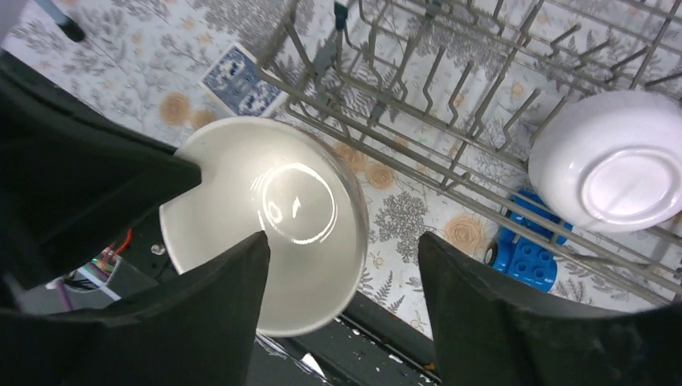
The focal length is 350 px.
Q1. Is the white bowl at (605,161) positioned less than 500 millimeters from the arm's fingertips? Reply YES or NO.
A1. YES

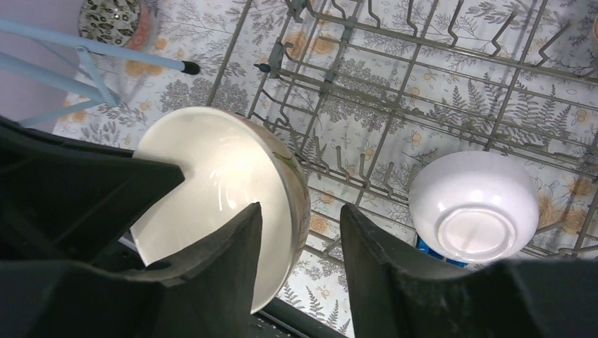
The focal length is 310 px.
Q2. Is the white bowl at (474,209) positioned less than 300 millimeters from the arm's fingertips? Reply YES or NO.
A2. YES

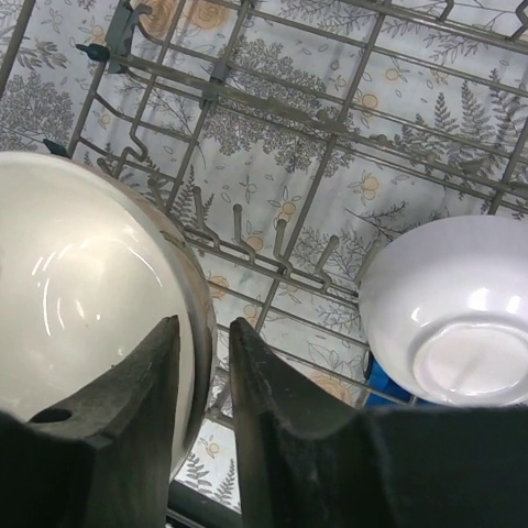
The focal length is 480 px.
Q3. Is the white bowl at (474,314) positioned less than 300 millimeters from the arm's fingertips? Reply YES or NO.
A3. YES

